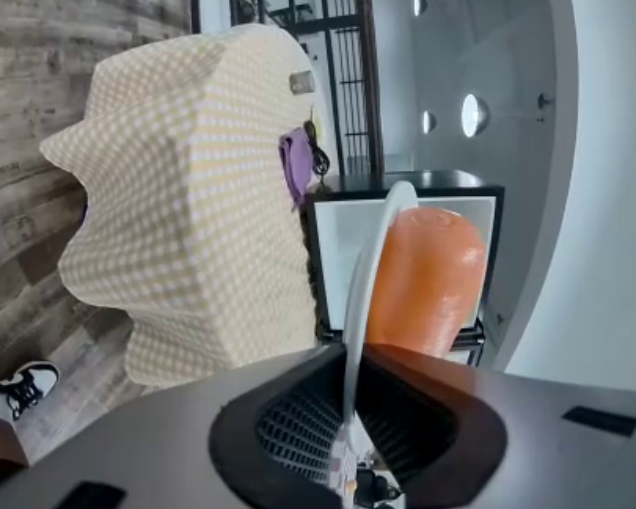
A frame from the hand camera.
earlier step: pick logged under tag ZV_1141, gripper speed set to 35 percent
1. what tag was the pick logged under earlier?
the pick was logged under tag ZV_1141.
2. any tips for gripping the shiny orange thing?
hold it gently but firmly, since its glossy surface could be slippery.
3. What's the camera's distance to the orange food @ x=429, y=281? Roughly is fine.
Around 92 mm.
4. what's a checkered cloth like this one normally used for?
covering and protecting a table
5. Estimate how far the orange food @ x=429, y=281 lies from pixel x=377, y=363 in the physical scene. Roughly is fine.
Around 40 mm.
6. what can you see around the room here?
a checkered tablecloth, a purple cloth, a black cable, a shoe, a wood-look floor and lights
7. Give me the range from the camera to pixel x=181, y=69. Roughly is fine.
Around 252 mm.
